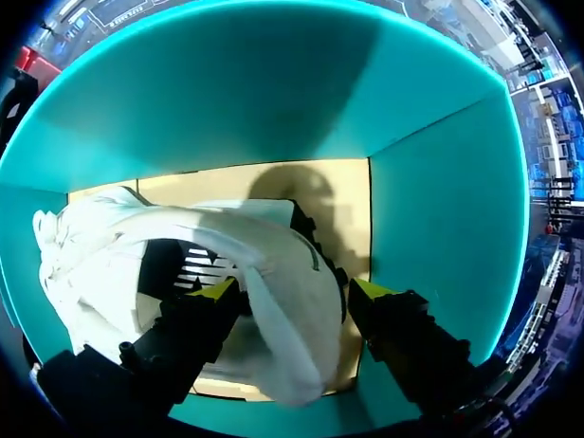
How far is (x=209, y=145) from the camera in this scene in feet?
0.33

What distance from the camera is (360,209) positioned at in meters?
0.17

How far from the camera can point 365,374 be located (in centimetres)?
16.5

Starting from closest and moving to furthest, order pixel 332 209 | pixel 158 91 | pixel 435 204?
pixel 158 91 < pixel 435 204 < pixel 332 209

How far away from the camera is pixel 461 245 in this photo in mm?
70

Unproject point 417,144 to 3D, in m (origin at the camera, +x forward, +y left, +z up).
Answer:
(0.095, -0.074, 0.043)

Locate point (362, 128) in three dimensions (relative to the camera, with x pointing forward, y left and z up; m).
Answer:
(0.093, -0.037, 0.047)

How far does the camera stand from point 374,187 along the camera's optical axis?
0.16 metres

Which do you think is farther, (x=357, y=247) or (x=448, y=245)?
(x=357, y=247)

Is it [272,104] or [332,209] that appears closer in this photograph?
[272,104]

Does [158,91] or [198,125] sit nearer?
[158,91]

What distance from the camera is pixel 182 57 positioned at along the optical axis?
3.2 cm

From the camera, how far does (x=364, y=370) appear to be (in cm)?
16.9

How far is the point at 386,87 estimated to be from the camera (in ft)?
0.17

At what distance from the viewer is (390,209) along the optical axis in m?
0.14

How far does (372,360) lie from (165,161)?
0.25 meters

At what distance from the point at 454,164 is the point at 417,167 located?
30 millimetres

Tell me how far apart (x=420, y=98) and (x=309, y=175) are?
0.11 metres

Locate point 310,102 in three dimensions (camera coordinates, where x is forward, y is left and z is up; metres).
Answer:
(0.065, -0.007, 0.043)

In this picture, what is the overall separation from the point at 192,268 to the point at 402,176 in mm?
148

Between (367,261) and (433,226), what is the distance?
8.7cm

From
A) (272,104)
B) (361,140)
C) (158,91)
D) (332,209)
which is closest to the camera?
(158,91)

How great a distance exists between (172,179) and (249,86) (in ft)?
0.43
